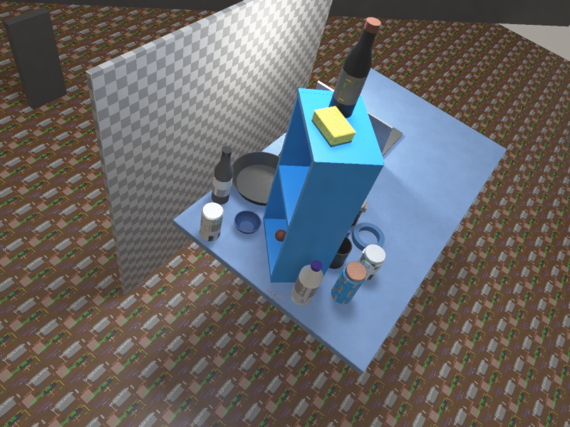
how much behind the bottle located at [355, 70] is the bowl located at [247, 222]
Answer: Roughly 53 centimeters
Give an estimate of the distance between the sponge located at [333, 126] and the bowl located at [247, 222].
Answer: Roughly 59 centimeters
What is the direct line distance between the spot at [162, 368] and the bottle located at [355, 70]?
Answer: Roughly 164 centimeters
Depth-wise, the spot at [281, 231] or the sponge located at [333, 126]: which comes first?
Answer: The sponge located at [333, 126]
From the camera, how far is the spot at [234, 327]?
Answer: Roughly 225 centimeters
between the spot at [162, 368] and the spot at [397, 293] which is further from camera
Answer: The spot at [162, 368]
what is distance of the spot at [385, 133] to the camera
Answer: Roughly 167 centimeters
